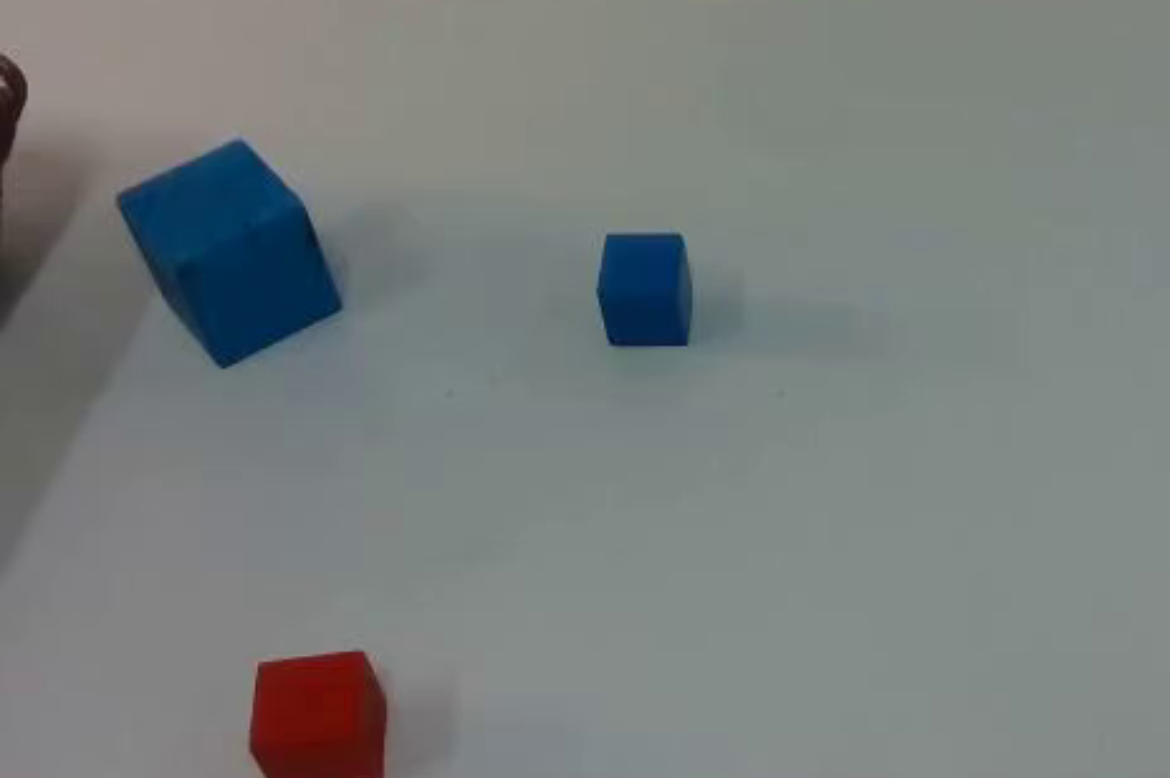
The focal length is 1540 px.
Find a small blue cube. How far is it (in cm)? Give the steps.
Position in the image: (648, 291)
Edge pixels: (644, 233), (644, 347)
Size in pixels = 347 − 233 = 114 px
Physical size ≈ 4.0 cm
Depth = focal length × physical size / size in pixels = 1540 × 4.0 / 114 = 54.0 cm
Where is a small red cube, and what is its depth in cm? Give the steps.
Position in the image: (319, 726)
Edge pixels: (249, 733), (387, 715)
Size in pixels = √((387 − 249)² + (733 − 715)²) = 139 px
Physical size ≈ 3.9 cm
Depth = focal length × physical size / size in pixels = 1540 × 3.9 / 139 = 43.2 cm
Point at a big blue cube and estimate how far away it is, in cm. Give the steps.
Position in the image: (233, 253)
Edge pixels: (187, 162), (278, 342)
Size in pixels = √((278 − 187)² + (342 − 162)²) = 202 px
Physical size ≈ 6.9 cm
Depth = focal length × physical size / size in pixels = 1540 × 6.9 / 202 = 52.6 cm
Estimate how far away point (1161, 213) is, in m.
0.593
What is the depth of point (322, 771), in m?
0.435
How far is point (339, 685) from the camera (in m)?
0.433
